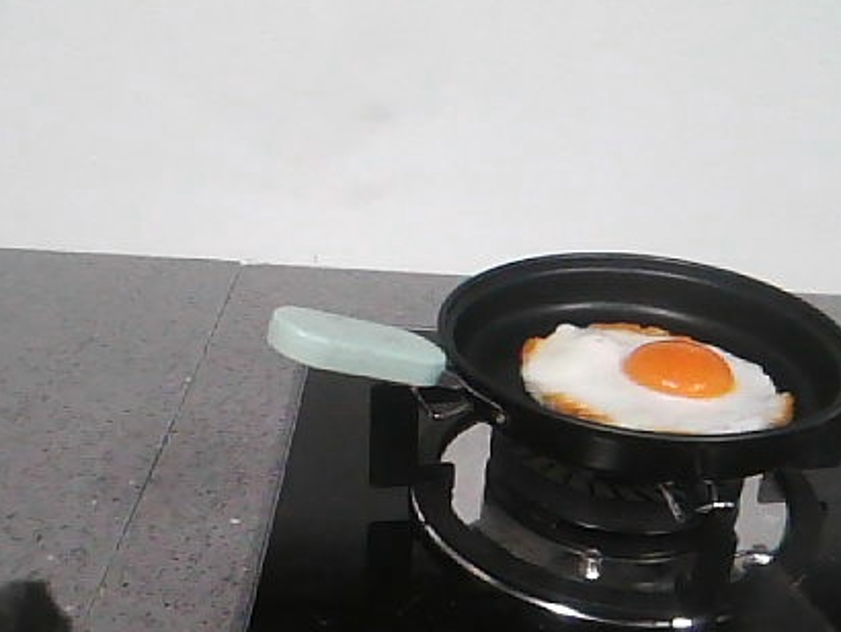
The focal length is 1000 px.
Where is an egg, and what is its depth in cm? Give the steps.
Location: (626, 376)
Endpoints: (522, 359), (792, 400)
Size in pixels = √((792 − 522)² + (400 − 359)²) = 273 px
Actual size ≈ 10.7 cm
Distance from the camera = focal length × actual size / size in pixels = 1000 × 10.7 / 273 = 39.2 cm
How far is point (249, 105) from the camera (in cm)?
62.8
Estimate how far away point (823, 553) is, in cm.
43.5
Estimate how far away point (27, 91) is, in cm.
62.3
